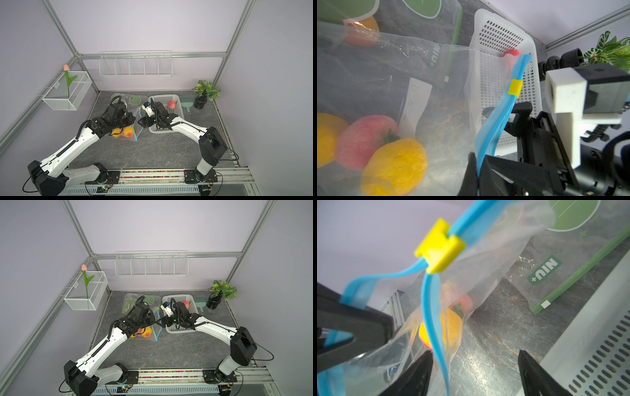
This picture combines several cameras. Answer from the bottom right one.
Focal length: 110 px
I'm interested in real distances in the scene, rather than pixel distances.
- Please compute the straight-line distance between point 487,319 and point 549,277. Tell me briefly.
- approx 161 millimeters
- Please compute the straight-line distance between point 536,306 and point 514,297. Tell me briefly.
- approx 56 millimeters
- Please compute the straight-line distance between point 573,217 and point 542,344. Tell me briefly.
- approx 240 millimeters
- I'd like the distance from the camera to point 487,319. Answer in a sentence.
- The camera is 284 millimeters from point 487,319.
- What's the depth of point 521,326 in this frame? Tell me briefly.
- About 240 millimeters.
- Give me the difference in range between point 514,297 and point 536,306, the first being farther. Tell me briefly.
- 48 millimeters, approximately.
